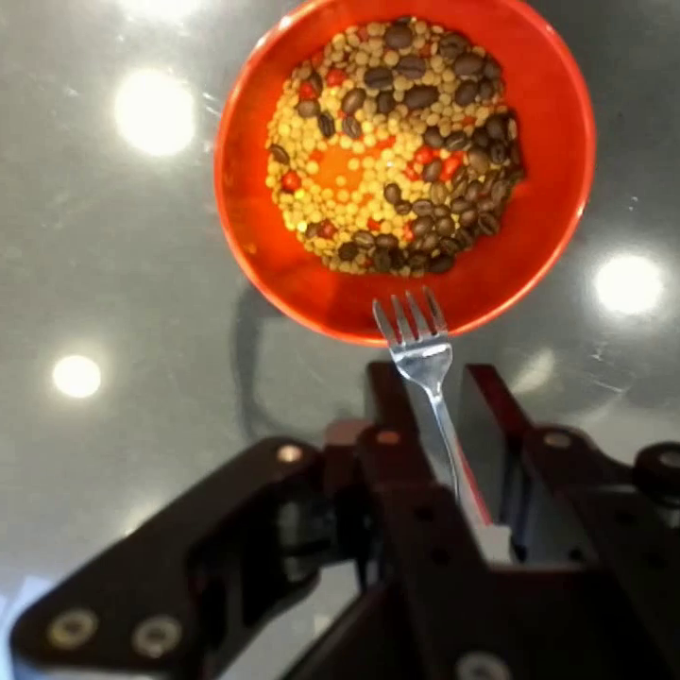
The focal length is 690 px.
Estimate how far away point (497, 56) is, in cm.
26.8
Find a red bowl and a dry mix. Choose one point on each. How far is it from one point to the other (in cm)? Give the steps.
Red bowl: at (322, 296), depth ≈ 29.7 cm
Dry mix: at (393, 176), depth ≈ 29.0 cm
Offset across the image ≈ 5.8 cm
Depth offset = 29.7 − 29.0 = 0.7 cm
Total distance = √(offset across the image² + depth offset²) = √(5.8² + 0.7²) = 5.8 cm
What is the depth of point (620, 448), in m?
0.372
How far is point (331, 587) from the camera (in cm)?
41.0
